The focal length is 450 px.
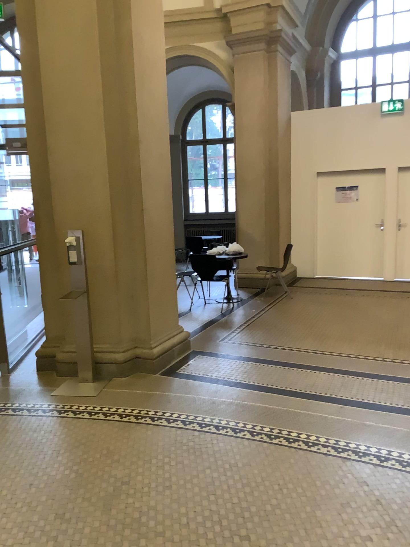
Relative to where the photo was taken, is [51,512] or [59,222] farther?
[59,222]

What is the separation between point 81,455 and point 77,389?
1064 mm

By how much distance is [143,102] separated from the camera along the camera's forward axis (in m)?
4.07

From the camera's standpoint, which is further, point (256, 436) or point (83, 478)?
point (256, 436)

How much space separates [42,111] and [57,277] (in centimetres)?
148

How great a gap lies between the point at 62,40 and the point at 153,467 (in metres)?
3.41

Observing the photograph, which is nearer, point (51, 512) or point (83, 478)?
point (51, 512)

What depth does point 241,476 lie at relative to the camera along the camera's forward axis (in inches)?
101

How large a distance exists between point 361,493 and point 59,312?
9.96 feet

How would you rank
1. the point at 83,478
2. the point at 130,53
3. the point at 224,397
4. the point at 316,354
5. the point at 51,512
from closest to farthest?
1. the point at 51,512
2. the point at 83,478
3. the point at 224,397
4. the point at 130,53
5. the point at 316,354

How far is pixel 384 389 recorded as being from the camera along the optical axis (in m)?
3.64

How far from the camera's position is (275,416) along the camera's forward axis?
3.24 metres

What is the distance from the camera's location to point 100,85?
3.86 m

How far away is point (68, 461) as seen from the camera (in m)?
2.77

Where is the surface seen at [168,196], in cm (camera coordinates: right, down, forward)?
(-36, -74, 445)

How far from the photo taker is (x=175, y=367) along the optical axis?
4.27 m

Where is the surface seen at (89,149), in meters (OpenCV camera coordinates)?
(-1.00, -1.05, 3.91)

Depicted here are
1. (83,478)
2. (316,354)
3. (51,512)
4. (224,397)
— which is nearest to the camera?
(51,512)

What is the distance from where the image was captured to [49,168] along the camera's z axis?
13.2 ft

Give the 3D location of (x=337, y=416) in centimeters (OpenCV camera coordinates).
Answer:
(93, 102, 321)

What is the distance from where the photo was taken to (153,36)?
13.4ft

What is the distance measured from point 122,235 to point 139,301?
2.04 ft

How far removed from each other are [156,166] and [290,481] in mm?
2883
